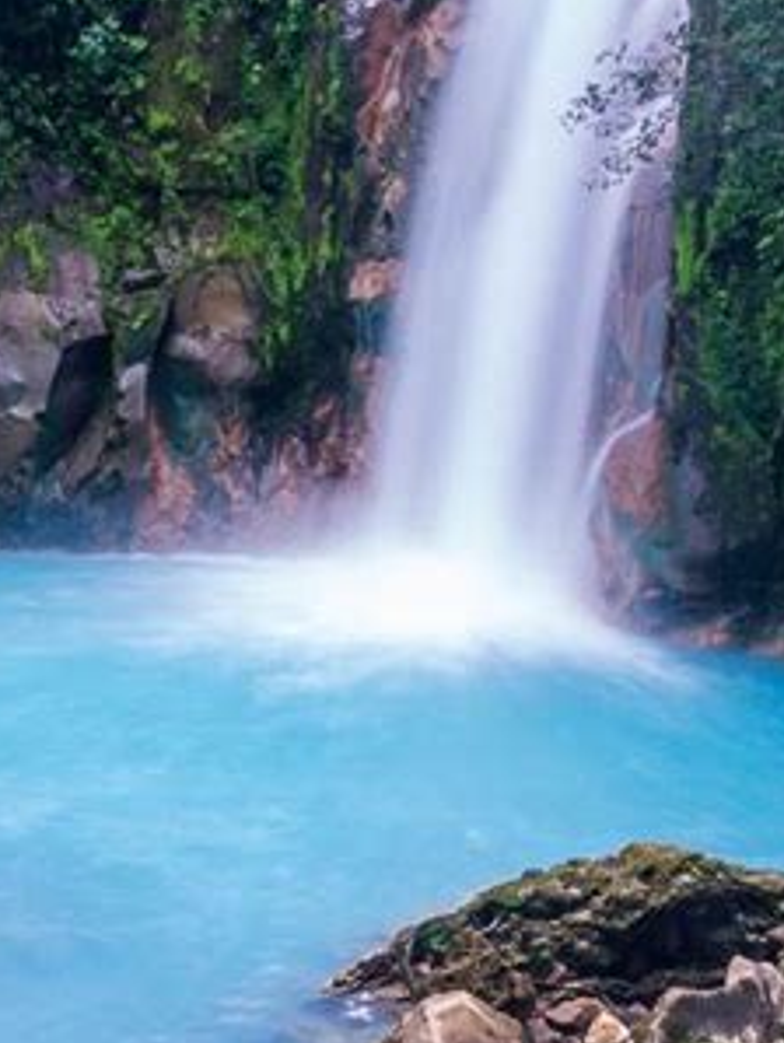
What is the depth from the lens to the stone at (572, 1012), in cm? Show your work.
Edge pixels: (542, 1014), (600, 1014)
Real size parallel to the image plane ~ 19.1 cm
Apparent size = 600 - 542 = 58 px
Focal length ~ 1550 px
Depth = focal length * real size / apparent size = 1550 * 19.1 / 58 = 510.4 cm
